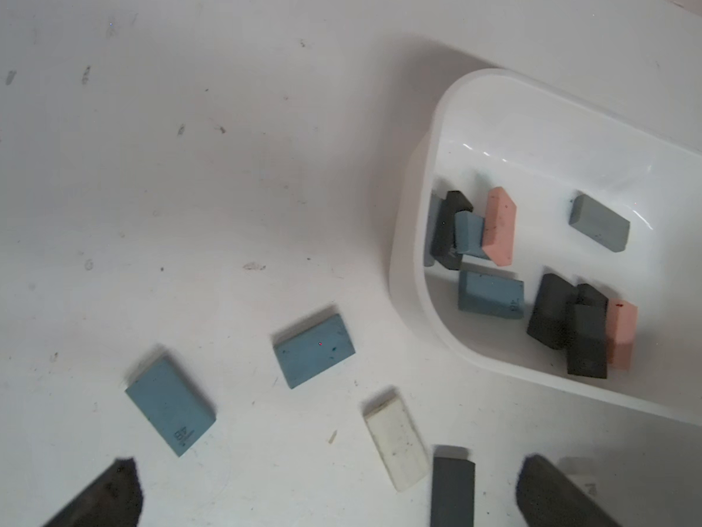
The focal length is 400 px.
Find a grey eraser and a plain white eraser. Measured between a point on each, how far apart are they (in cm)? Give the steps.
Grey eraser: pixel (598, 222), depth ≈ 29.9 cm
Plain white eraser: pixel (395, 442), depth ≈ 23.4 cm
Offset in the image plane ≈ 20.8 cm
Depth offset = 29.9 - 23.4 = 6.5 cm
Straight-line distance = √(offset in the image plane² + depth offset²) = √(20.8² + 6.5²) = 21.8 cm
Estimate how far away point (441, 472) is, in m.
0.24
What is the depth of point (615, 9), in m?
0.36
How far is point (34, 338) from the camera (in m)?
0.21
